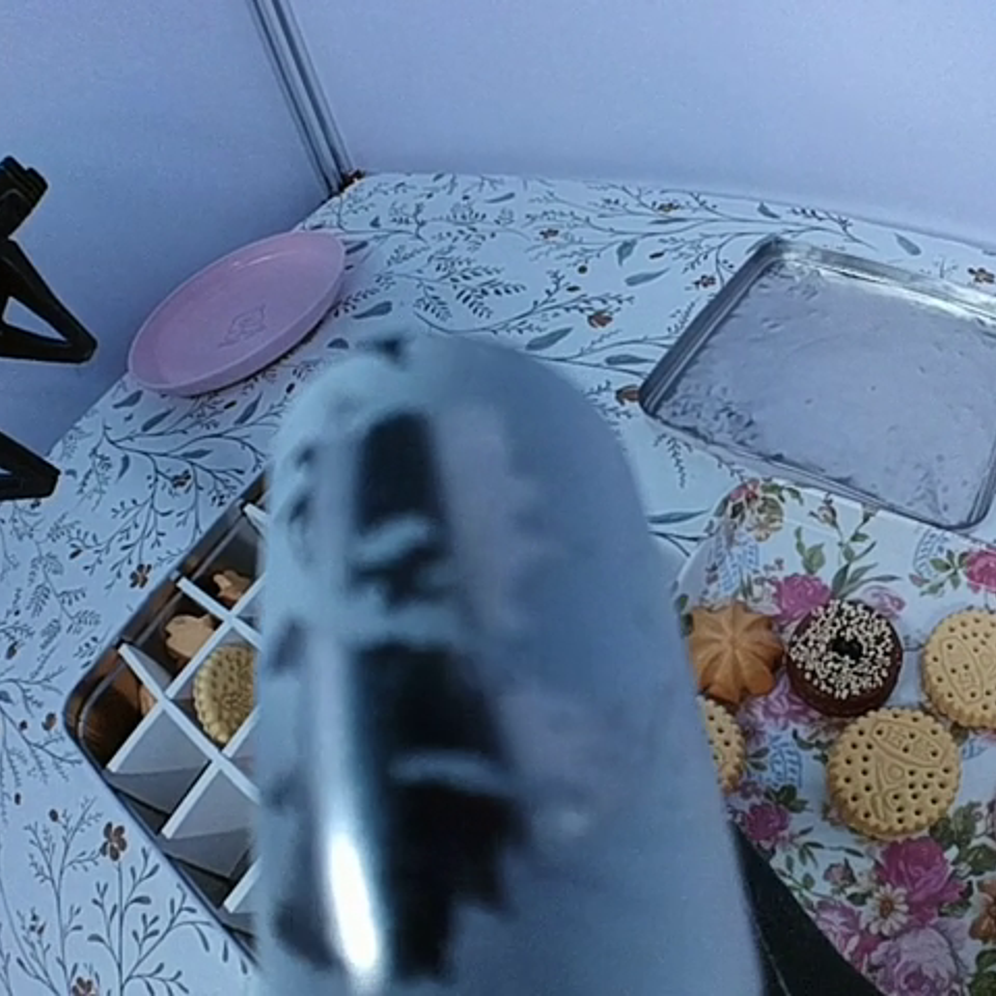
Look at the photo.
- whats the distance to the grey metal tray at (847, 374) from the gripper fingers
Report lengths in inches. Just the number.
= 12.6
